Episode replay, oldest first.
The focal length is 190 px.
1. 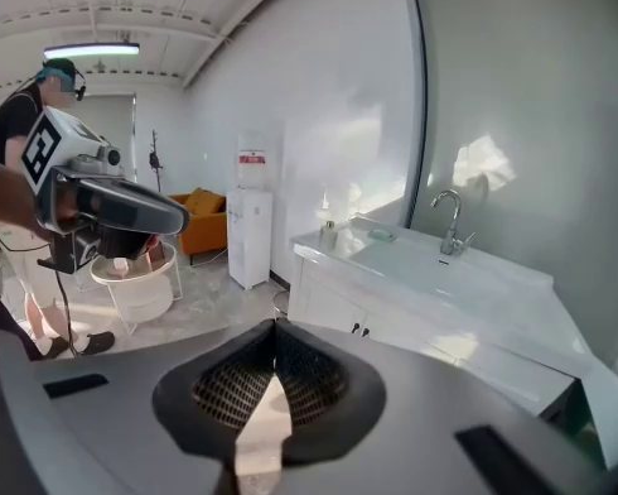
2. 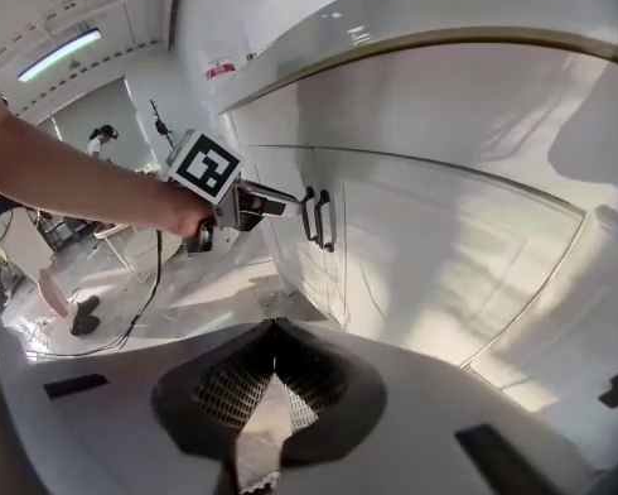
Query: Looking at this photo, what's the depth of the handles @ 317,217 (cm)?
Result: I'd estimate 32.2 centimetres.
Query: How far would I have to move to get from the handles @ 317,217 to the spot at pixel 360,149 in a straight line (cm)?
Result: My estimate is 14.9 centimetres.
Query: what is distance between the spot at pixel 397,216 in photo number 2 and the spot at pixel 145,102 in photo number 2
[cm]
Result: I get 455.3 centimetres.
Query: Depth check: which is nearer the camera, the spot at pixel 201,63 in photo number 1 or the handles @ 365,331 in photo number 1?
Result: The closer one is the handles @ 365,331 in photo number 1.
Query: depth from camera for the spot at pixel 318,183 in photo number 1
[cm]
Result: 120.3 centimetres or so.
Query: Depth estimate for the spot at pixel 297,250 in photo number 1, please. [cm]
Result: Close to 70.8 centimetres.
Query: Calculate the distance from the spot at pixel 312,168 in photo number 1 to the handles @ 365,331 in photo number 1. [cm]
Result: Around 99.9 centimetres.
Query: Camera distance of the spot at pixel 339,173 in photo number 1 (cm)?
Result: The spot at pixel 339,173 in photo number 1 sits about 107.7 centimetres away.
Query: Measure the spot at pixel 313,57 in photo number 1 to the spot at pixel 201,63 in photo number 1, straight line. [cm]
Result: Roughly 248.6 centimetres in a straight line.
